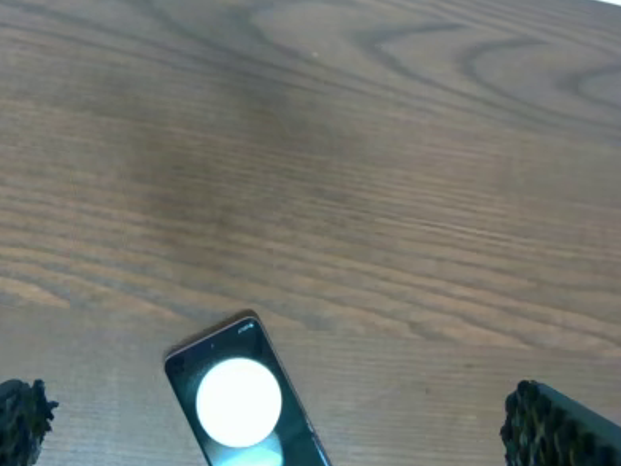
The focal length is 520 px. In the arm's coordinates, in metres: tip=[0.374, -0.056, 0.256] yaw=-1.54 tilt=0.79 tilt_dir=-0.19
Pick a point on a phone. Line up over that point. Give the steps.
Phone: at (261, 446)
Spot straight below the gripper: (191, 398)
Gap right in the picture ≈ 0.046 m
Gap up in the picture ≈ -0.029 m
Picture right, in the arm's axes = (cos(yaw), sin(yaw)) = (cos(-1.54), sin(-1.54)) = (0.031, -1.000)
Picture up, in the arm's axes = (-sin(yaw), cos(yaw)) = (1.000, 0.031)
Move = gap right × picture right + gap up × picture up = 0.046 × (0.031, -1.000) + (-0.029) × (1.000, 0.031) = (-0.028, -0.047) m
New position = tip + move = (0.374, -0.056) + (-0.028, -0.047) = (0.346, -0.103) m
Distance to move = √((-0.028)² + (-0.047)²) = 0.055 m
Lined up before moving (within 0.02 m)? 0.055 ≥ 0.02, so no
